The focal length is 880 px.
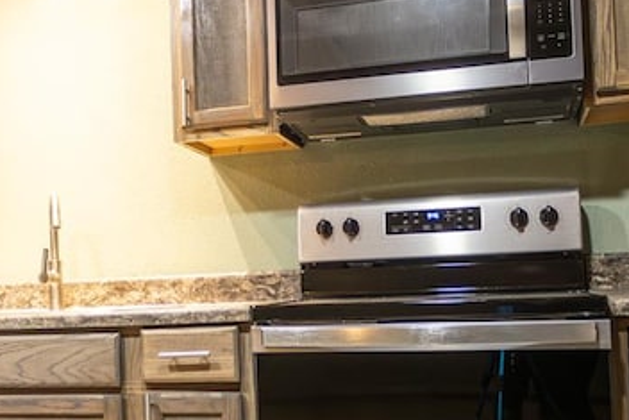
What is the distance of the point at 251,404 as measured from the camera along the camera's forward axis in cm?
201

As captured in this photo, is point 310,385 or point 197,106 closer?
point 310,385

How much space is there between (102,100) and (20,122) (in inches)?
11.6

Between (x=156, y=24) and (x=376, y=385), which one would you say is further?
(x=156, y=24)

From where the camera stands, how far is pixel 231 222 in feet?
8.77

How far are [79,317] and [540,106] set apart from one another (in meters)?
1.28

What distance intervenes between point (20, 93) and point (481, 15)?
1498 mm

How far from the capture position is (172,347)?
204 cm

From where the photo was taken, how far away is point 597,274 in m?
2.45

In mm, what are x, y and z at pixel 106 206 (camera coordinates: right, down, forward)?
(-662, -12, 2742)

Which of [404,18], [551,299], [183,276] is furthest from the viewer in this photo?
[183,276]

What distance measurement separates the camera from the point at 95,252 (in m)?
2.73

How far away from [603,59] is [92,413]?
1.49 metres

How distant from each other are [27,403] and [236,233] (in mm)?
859

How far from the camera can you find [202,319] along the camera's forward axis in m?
2.04

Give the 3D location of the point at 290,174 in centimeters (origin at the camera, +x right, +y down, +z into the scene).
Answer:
(-7, -11, 265)

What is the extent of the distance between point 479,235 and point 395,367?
2.01 ft

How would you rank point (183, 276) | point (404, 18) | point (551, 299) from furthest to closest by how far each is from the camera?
1. point (183, 276)
2. point (404, 18)
3. point (551, 299)

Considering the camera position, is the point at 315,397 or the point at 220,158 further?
the point at 220,158

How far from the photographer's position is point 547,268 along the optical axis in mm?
2379

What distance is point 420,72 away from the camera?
7.26 ft

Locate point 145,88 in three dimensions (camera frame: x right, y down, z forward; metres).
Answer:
(-0.53, -0.38, 2.75)

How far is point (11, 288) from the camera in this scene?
2.74 m
